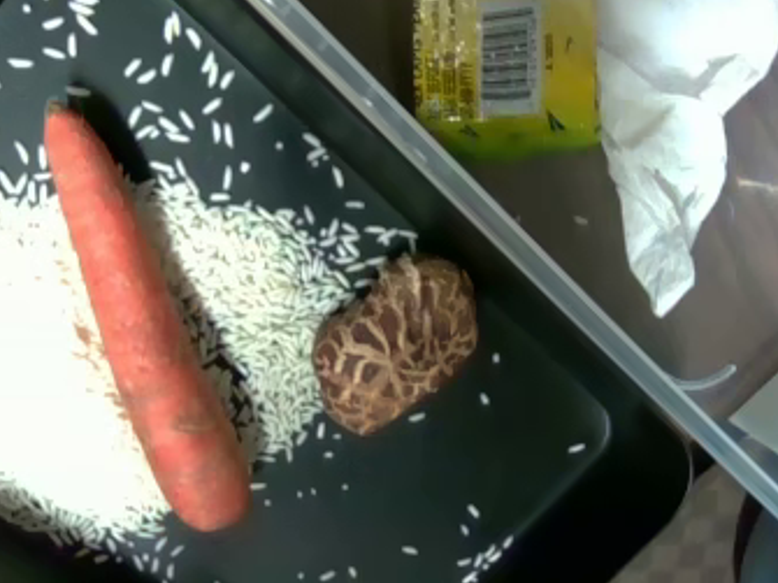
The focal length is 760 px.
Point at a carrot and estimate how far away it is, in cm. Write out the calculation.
Position in the image: (175, 412)
Edges: (46, 118), (226, 526)
Apparent span = √((226 − 46)² + (526 − 118)²) = 446 px
True span ≈ 13.2 cm
Distance from the camera = focal length × true span ÷ apparent span = 760 × 13.2 ÷ 446 = 22.5 cm
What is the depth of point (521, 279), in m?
0.25
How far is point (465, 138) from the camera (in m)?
0.23
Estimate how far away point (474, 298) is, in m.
0.25
